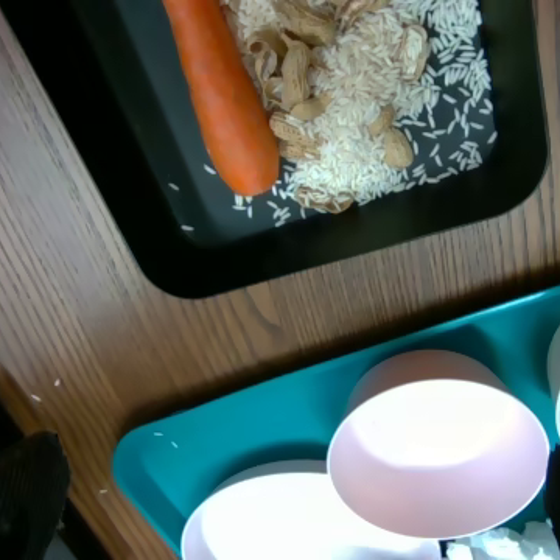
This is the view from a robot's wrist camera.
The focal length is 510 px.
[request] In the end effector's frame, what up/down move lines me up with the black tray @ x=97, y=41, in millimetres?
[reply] Up: 70 millimetres
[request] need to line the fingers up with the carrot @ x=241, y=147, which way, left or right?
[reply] Left
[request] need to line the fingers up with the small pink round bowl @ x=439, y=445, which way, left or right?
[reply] Right
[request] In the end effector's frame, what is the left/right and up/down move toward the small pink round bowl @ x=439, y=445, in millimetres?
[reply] Right: 84 millimetres / down: 165 millimetres
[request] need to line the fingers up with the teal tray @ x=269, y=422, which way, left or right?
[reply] Left
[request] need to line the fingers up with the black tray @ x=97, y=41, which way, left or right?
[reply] Left
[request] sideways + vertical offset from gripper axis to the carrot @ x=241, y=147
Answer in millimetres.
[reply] Left: 29 millimetres / up: 27 millimetres
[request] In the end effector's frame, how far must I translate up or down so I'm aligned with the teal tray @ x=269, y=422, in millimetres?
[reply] Down: 155 millimetres
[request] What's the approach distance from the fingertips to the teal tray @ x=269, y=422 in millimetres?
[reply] Approx. 184 millimetres
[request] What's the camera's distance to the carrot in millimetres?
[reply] Approx. 221 millimetres
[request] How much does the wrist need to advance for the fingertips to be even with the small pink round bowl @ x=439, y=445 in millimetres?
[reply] Approx. 173 millimetres
